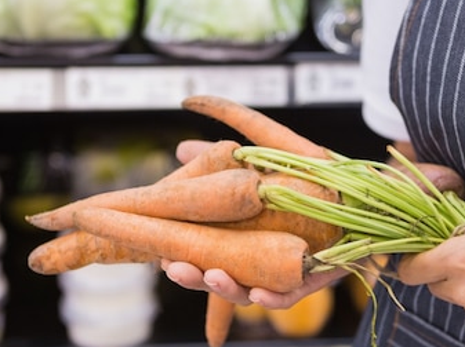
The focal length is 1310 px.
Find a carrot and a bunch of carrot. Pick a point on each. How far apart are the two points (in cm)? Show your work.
Carrot: at (173, 201), depth ≈ 100.4 cm
Bunch of carrot: at (255, 211), depth ≈ 98.0 cm
Offset in the image plane ≈ 6.4 cm
Depth offset = 100.4 - 98.0 = 2.4 cm
Straight-line distance = sqrt(offset in the image plane^2 + depth offset^2) = sqrt(6.4^2 + 2.4^2) = 6.8 cm
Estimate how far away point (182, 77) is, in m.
1.335
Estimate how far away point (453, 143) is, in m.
1.007
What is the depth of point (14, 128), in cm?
164.9
